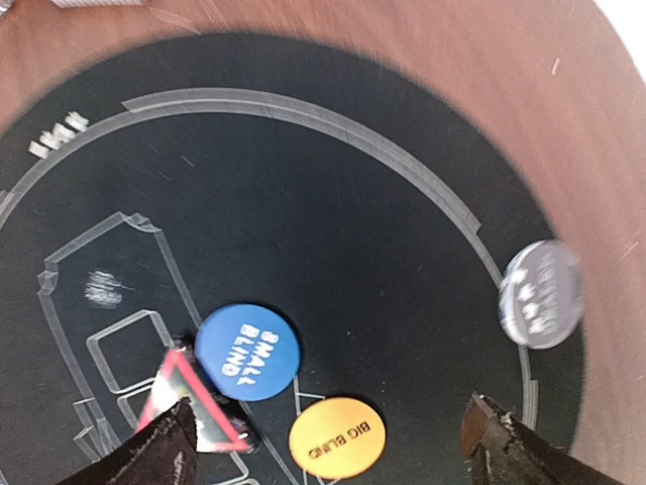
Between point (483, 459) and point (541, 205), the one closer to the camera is point (483, 459).
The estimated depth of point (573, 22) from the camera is 7.5 in.
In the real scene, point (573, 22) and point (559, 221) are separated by 7.1 in, point to point.
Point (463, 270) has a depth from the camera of 6.6 in.
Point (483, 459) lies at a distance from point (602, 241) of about 7.2 in.
